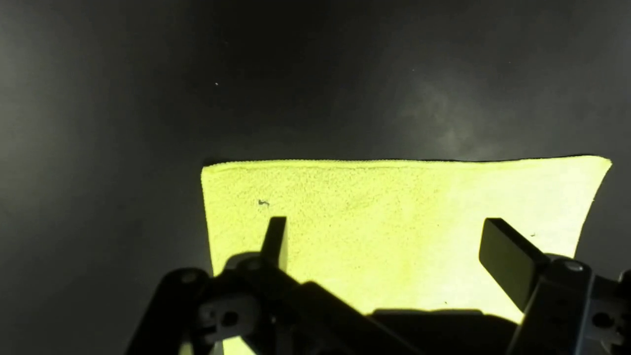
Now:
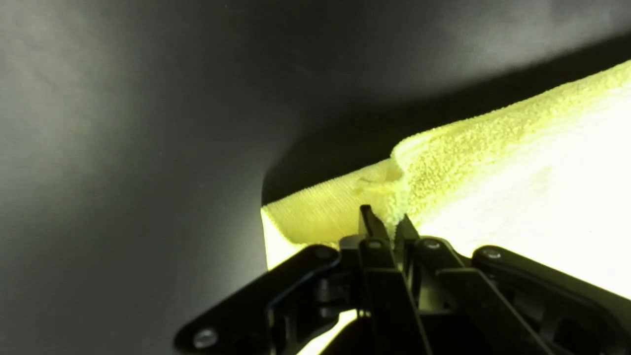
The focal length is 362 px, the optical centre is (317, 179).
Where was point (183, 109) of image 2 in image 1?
[151, 251]
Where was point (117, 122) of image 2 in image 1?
[105, 262]
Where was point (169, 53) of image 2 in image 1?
[141, 220]
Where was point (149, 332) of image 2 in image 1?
out of view
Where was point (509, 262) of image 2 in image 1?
on the gripper
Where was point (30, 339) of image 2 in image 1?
out of view
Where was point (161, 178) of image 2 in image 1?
[137, 294]
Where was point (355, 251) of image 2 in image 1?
on the gripper
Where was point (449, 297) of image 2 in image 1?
on the gripper
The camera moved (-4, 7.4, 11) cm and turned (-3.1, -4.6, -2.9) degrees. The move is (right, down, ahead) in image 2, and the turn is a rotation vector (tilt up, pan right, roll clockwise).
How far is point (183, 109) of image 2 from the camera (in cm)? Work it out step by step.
Match in image 1: (151, 251)
Lens distortion: small
Without the rotation = (151, 251) rotated by (3.1, 4.6, 2.9) degrees = (183, 221)
Disparity in y = 221 - 109 = 112 px
Pixels from centre = 221 - 179 = 42 px
Depth = (focal length · move down - pixels from centre · move ahead) / disparity = (362 · 7.4 - 42 · 11) / 112 = (2678.8 - 462) / 112 = 2216.8 / 112 = 19.8 cm
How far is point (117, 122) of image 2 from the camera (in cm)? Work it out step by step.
Match in image 1: (105, 262)
Lens distortion: small
Without the rotation = (105, 262) rotated by (3.1, 4.6, 2.9) degrees = (141, 229)
Disparity in y = 229 - 122 = 107 px
Pixels from centre = 229 - 179 = 50 px
Depth = (focal length · move down - pixels from centre · move ahead) / disparity = (362 · 7.4 - 50 · 11) / 107 = (2678.8 - 550) / 107 = 2128.8 / 107 = 19.9 cm
